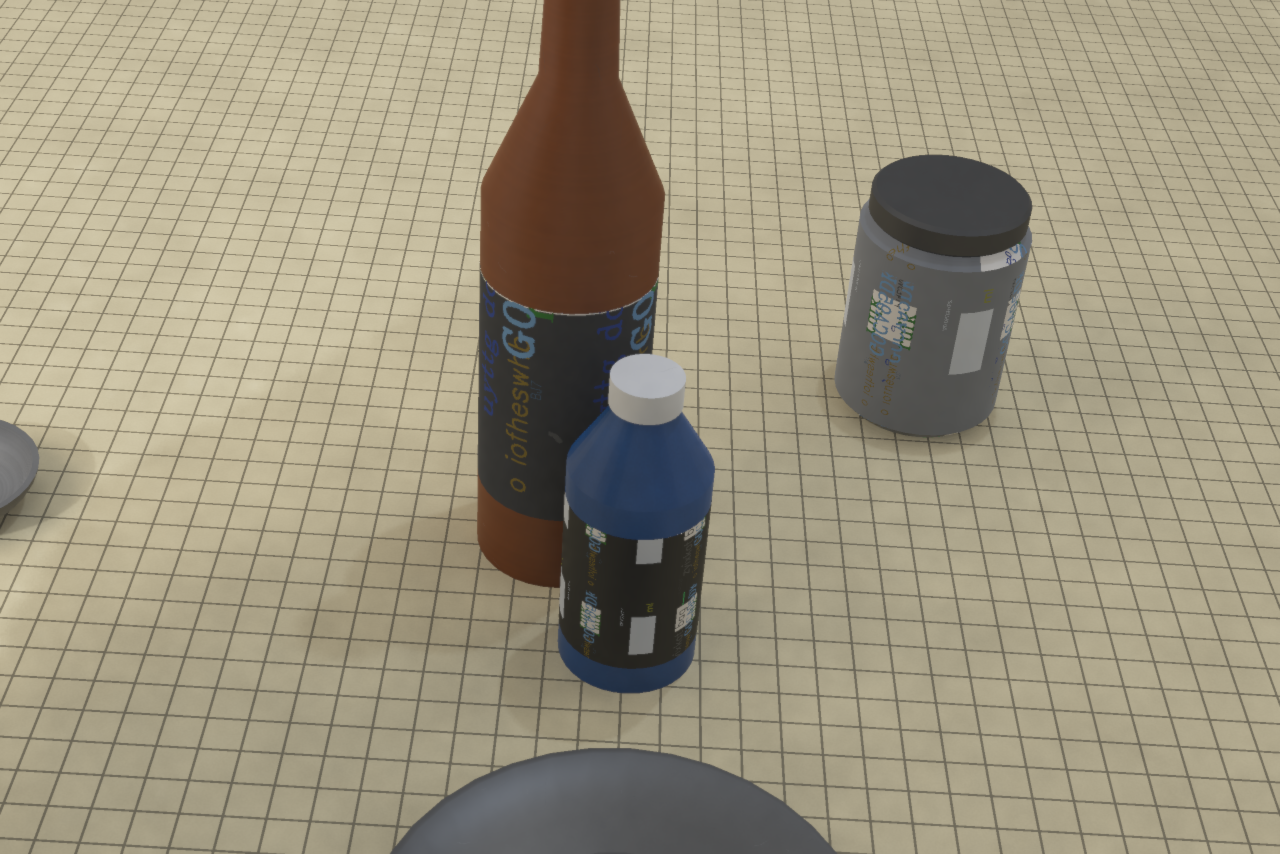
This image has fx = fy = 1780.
<question>which of the jar at (933, 294) and the bottle at (635, 534) does the camera see from farther away
A) the jar
B) the bottle</question>
<answer>A</answer>
<question>does the camera sit more than 30 centimeters from the spot at pixel (676, 650)
A) Yes
B) No</question>
<answer>A</answer>
<question>Which is nearest the camera out of the spot at pixel (1031, 299) and the spot at pixel (1004, 329)?
A) the spot at pixel (1004, 329)
B) the spot at pixel (1031, 299)</question>
<answer>A</answer>
<question>Nearer to camera: the spot at pixel (473, 425), or the spot at pixel (758, 835)?
A) the spot at pixel (758, 835)
B) the spot at pixel (473, 425)</question>
<answer>A</answer>
<question>At what distance from the camera does the spot at pixel (828, 578) appear?
A) 10.8 centimeters
B) 21.3 centimeters
C) 82.9 centimeters
D) 42.0 centimeters</question>
<answer>C</answer>
